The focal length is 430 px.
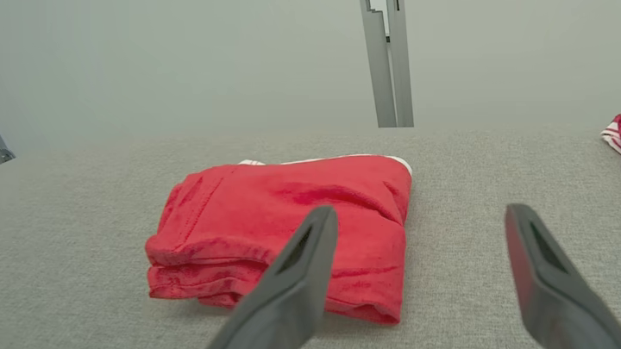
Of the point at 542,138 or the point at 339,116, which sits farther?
the point at 339,116

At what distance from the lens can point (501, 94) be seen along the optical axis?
738 millimetres

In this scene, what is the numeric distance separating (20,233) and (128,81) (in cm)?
65.6

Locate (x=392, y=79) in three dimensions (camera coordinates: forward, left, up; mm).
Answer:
(812, -160, 183)

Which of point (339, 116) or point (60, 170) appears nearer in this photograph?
point (60, 170)

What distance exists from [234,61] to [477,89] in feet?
1.608

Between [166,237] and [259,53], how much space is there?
66.7cm

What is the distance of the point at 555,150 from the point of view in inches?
15.02

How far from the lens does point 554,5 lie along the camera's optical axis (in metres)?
0.639

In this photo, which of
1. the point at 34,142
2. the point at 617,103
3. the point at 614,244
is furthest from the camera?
the point at 34,142

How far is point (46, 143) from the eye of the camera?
47.80 inches

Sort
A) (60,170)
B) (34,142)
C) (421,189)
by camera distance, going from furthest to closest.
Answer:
(34,142) > (60,170) > (421,189)

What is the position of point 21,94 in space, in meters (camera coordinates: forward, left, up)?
(1.163, 0.674, 0.190)

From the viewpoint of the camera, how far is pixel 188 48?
0.940 m

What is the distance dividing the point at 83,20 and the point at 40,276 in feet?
2.579

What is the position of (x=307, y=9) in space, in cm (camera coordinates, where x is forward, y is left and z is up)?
(80.8, 0.2, 30.5)

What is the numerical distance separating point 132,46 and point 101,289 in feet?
2.521

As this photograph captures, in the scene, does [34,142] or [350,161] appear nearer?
[350,161]

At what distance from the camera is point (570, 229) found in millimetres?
271

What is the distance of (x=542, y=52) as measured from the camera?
679 millimetres

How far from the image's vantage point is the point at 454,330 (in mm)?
227

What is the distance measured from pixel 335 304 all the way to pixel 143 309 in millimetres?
145

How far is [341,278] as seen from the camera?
0.231m
